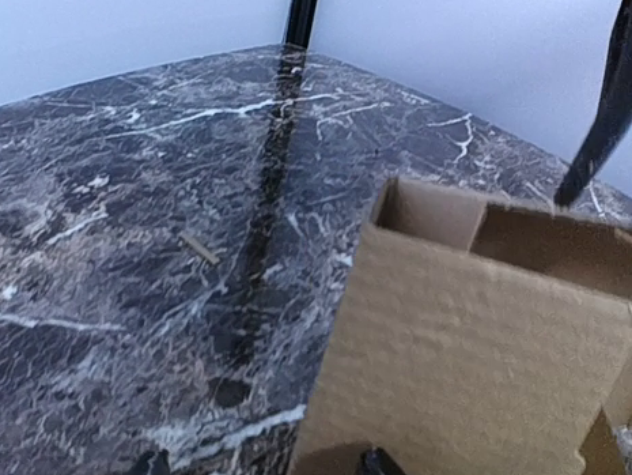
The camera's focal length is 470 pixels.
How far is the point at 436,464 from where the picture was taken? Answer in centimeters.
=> about 8.8 cm
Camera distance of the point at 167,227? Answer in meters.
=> about 0.257 m
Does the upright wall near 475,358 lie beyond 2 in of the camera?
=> yes
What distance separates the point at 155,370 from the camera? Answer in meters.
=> about 0.181 m
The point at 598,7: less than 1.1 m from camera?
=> yes
